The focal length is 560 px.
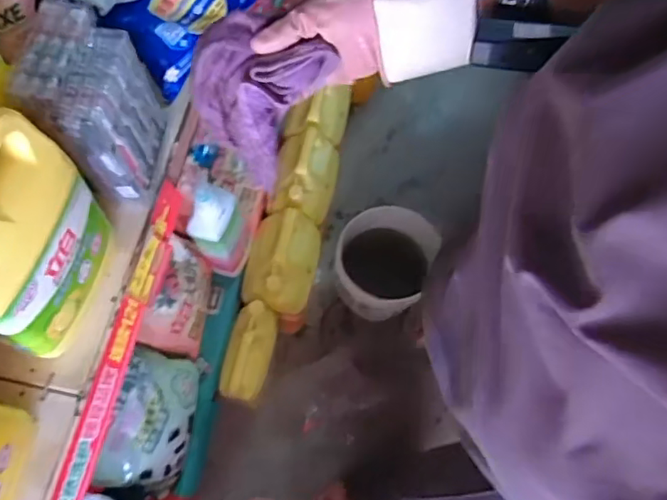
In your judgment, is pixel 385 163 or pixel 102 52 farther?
pixel 385 163

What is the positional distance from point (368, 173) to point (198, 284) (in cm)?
61.6

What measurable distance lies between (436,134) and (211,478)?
37.64 inches

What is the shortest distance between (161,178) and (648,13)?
0.631 m

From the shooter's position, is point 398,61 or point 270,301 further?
point 270,301

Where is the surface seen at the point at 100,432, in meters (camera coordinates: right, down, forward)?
(-0.277, 0.217, 0.651)

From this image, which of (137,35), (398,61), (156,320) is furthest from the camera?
(156,320)

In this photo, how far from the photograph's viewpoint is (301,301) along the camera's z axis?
1080mm

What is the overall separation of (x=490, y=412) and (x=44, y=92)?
0.541 metres

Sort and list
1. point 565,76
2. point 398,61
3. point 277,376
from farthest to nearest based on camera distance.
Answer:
point 277,376 → point 398,61 → point 565,76

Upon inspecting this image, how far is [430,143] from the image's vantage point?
1.430 metres

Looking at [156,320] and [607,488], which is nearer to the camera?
[607,488]

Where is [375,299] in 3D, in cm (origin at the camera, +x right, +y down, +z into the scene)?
(8.2, 9.9, 111.7)

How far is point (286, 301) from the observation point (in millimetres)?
1053

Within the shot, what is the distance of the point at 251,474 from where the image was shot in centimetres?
119.1

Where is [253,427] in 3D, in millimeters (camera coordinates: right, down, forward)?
(-179, 392, 1230)

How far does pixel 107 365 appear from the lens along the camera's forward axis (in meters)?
0.662

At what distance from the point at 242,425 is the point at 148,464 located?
373 millimetres

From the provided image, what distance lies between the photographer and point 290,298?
3.466 ft

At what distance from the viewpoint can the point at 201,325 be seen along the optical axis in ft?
3.280

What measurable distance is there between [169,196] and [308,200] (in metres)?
0.401

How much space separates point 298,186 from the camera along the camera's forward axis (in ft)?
3.603

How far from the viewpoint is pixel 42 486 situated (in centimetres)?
59.1
